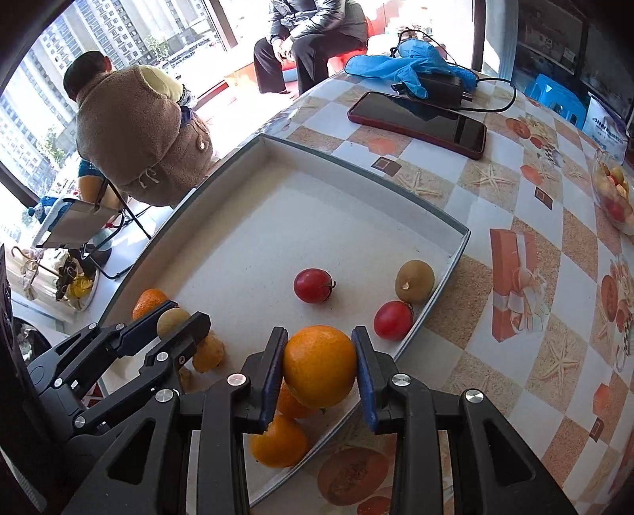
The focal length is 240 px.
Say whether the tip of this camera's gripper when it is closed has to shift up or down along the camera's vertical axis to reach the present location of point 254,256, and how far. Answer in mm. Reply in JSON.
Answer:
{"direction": "up", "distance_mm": 48}

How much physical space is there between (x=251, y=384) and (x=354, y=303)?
0.101 metres

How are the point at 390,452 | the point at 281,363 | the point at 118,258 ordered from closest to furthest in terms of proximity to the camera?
the point at 281,363, the point at 390,452, the point at 118,258

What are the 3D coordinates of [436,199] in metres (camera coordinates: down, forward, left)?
(-0.061, 0.186, -0.101)

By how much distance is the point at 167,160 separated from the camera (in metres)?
0.631

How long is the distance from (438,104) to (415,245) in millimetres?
217

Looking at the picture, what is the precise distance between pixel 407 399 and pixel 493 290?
13.2 centimetres

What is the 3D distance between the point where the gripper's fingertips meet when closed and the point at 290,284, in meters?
0.059

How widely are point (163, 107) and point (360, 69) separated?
25.79 inches

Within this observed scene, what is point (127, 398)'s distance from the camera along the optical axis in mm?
71

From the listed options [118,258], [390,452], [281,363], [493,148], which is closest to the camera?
[281,363]

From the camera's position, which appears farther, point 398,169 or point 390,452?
point 398,169

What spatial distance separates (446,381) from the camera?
132 millimetres

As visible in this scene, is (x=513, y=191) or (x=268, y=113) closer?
(x=513, y=191)

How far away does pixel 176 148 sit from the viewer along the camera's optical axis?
2.086ft

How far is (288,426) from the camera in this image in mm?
118

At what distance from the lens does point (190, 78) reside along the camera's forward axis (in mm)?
1236

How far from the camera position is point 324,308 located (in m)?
0.166

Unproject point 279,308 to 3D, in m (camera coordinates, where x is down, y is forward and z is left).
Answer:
(0.027, 0.172, 0.029)

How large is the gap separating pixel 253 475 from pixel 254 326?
11.5cm

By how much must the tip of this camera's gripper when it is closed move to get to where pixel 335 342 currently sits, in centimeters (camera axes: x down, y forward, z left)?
(-0.7, -3.1, -0.6)

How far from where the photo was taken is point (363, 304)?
0.162 meters

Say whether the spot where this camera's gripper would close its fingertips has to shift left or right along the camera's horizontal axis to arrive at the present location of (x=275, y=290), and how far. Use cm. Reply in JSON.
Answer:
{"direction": "left", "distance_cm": 3.4}

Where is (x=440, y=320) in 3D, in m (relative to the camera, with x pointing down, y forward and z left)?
(0.034, 0.150, -0.082)

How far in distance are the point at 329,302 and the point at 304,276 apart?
28 millimetres

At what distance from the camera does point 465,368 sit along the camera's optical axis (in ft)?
0.434

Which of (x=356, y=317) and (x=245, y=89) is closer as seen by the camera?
(x=356, y=317)
